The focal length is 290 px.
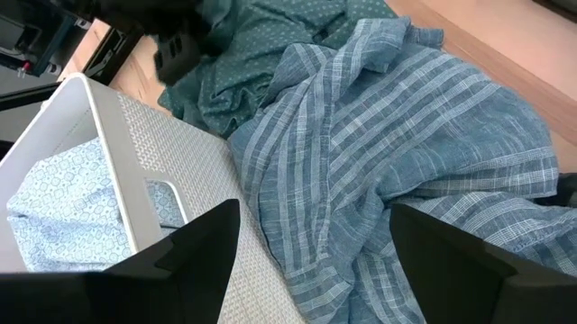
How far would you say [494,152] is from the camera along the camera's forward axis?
8.83 inches

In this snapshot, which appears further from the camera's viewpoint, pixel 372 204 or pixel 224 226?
pixel 372 204

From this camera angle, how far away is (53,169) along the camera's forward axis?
23.8cm

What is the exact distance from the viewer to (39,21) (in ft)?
6.707

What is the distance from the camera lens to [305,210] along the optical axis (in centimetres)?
28.2

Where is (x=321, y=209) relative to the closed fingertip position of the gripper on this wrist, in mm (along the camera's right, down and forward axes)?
(20, 25, 173)

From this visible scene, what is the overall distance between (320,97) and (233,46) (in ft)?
0.467

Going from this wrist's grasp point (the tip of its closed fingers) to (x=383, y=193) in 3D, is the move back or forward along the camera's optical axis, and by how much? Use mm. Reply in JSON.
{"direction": "forward", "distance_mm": 146}

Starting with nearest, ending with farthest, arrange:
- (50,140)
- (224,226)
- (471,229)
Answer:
(224,226) → (471,229) → (50,140)

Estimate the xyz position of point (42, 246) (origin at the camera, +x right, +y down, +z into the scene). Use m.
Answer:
(-0.204, 0.068, 0.239)

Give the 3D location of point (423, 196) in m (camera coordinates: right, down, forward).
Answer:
(0.118, 0.029, 0.256)

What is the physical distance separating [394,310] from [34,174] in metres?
0.326

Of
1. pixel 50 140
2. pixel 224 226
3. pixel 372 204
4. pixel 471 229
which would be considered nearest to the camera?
pixel 224 226

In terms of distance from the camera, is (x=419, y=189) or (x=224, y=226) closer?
(x=224, y=226)

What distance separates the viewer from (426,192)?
0.254 m

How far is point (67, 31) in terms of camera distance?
208.2 centimetres

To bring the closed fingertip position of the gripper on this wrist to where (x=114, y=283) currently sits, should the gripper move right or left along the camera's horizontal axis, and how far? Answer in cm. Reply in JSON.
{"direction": "left", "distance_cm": 3.5}

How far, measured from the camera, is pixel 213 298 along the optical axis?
3.16 inches

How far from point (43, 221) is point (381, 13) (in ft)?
1.204

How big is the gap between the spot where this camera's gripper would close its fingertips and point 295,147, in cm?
16.9

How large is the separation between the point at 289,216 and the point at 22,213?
225 millimetres

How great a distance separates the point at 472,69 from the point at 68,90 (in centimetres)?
38.2

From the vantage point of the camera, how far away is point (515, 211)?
0.622 feet

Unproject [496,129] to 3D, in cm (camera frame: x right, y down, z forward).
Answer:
(16.9, -2.9, 23.7)

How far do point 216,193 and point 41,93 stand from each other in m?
0.485

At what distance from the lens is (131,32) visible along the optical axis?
1.828ft
